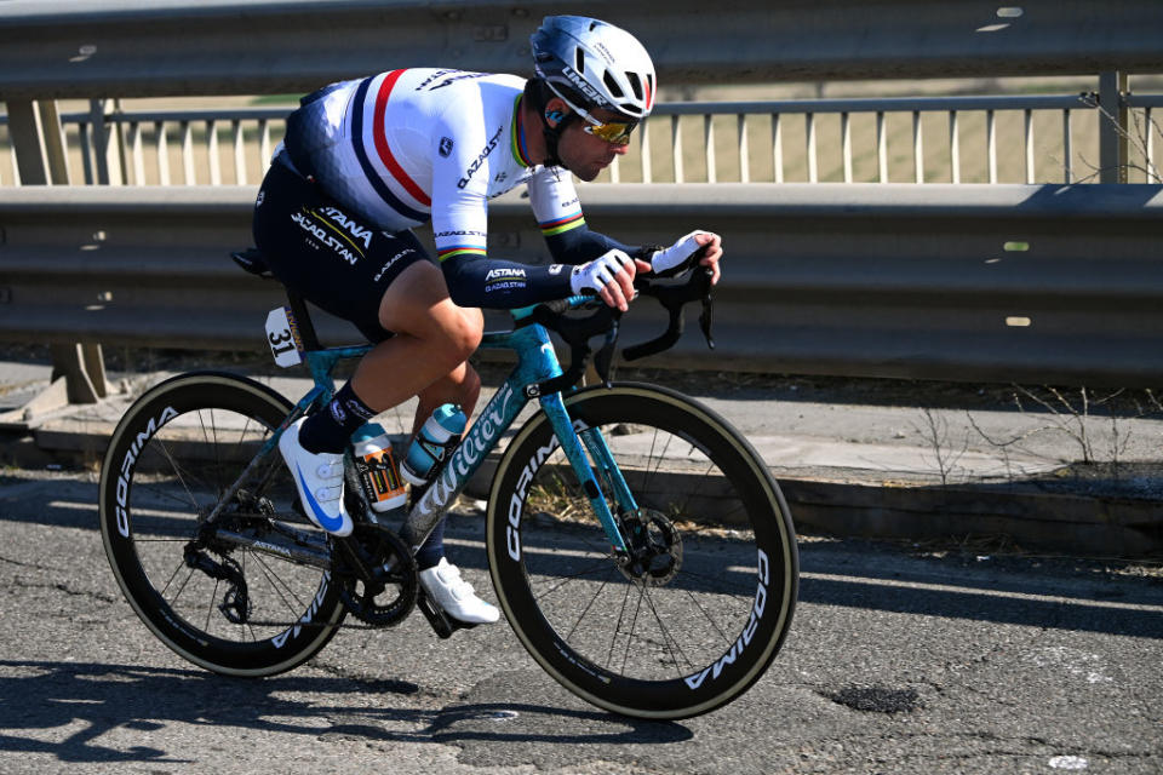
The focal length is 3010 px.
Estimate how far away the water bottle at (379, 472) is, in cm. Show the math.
Edges: (363, 425), (391, 510)
Actual size ≈ 25.7 cm
Size in pixels = √((391 - 363)² + (510 - 425)²) = 89 px
Depth = focal length · actual size / size in pixels = 3010 · 25.7 / 89 = 869.2 cm
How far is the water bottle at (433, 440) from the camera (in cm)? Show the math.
Edges: (460, 408), (405, 482)
Actual size ≈ 26.4 cm
Size in pixels = √((460 - 405)² + (482 - 408)²) = 92 px
Depth = focal length · actual size / size in pixels = 3010 · 26.4 / 92 = 863.7 cm
